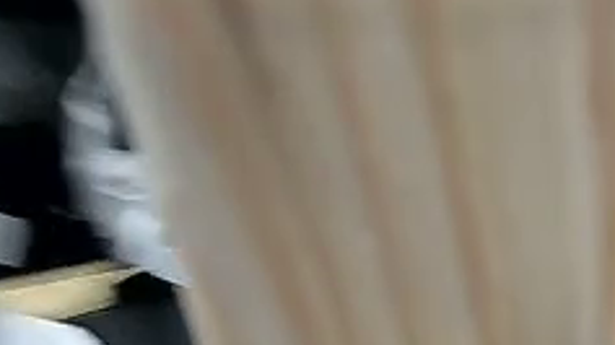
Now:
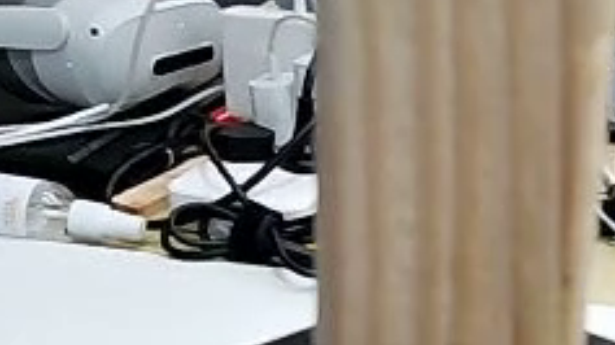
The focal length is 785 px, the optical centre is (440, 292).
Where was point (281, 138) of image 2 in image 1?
out of view
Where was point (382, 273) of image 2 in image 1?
moved
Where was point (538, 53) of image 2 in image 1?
moved
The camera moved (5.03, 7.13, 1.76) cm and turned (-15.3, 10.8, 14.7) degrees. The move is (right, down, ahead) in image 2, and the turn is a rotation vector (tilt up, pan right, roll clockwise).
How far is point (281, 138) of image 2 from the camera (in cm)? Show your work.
In image 1: out of view, so can't triangulate
Depth by eye ≈ 52.9 cm
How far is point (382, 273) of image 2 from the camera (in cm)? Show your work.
In image 1: it moved, so can't triangulate
Depth by eye ≈ 6.3 cm
